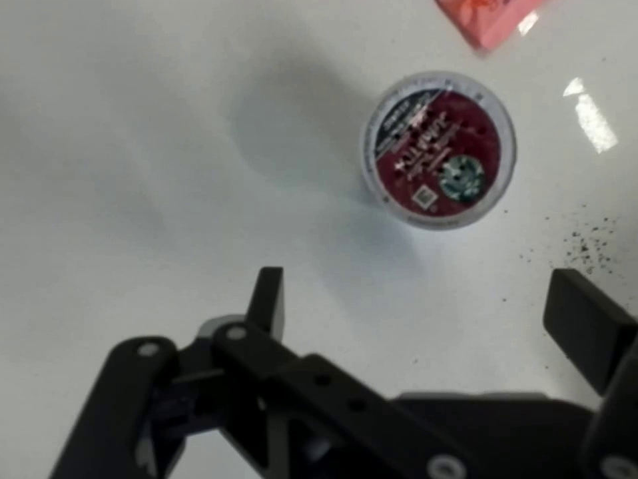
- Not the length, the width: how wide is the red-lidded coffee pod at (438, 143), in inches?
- Approximately 1.9 inches.
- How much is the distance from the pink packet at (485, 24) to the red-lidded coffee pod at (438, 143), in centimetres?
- Approximately 7.3 centimetres.
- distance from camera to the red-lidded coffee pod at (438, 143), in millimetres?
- Approximately 160 millimetres.
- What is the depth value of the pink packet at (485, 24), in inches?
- Approximately 7.8 inches.
